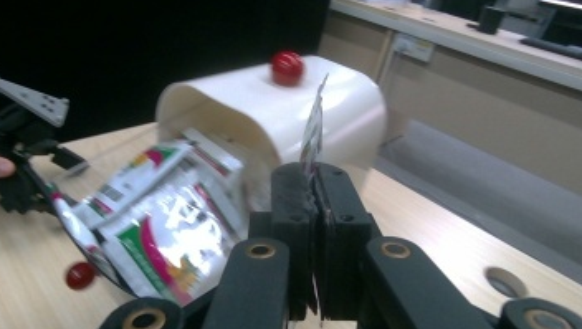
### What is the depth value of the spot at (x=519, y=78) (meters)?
1.392 meters

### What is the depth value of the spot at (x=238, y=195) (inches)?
9.6 inches

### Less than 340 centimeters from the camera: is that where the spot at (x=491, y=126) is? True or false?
True

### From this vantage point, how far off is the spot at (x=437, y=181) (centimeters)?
188.7 centimeters

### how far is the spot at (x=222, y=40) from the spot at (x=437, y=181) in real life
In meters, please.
1.294 meters

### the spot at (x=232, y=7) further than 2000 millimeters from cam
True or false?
False

